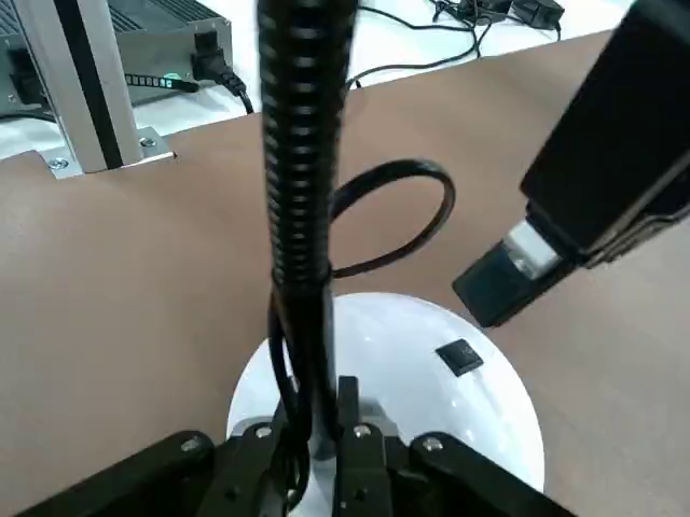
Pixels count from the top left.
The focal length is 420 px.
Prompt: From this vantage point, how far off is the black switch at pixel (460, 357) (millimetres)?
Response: Roughly 204 mm from the viewpoint.

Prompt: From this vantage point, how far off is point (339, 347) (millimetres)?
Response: Roughly 206 mm from the viewpoint.

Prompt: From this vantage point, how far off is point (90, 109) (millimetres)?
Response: Roughly 248 mm from the viewpoint.

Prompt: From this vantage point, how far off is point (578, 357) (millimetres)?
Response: Roughly 244 mm from the viewpoint.

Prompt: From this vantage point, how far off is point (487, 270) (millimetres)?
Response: Roughly 155 mm from the viewpoint.

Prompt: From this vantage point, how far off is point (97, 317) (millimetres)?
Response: Roughly 211 mm from the viewpoint.

